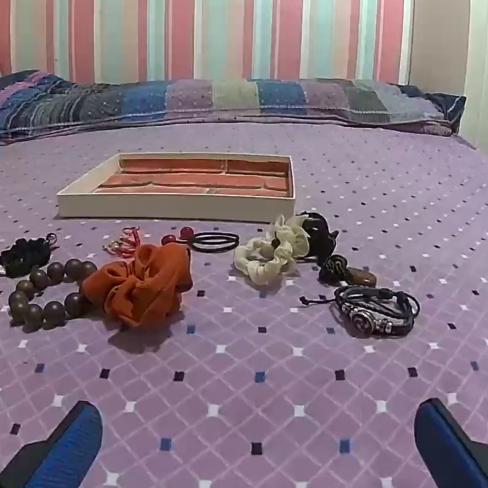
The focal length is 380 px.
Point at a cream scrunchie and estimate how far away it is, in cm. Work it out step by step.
Location: (277, 257)
Edge pixels: (245, 274), (304, 230)
Span in the image = √((304 − 245)² + (274 − 230)²) = 74 px
Physical span ≈ 6.9 cm
Distance from the camera = focal length × physical span ÷ span in the image = 380 × 6.9 ÷ 74 = 35.4 cm
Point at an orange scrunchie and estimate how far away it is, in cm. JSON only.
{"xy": [140, 290], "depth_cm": 25.1}
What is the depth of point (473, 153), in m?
1.07
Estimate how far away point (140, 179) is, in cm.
63.0
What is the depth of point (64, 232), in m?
0.45
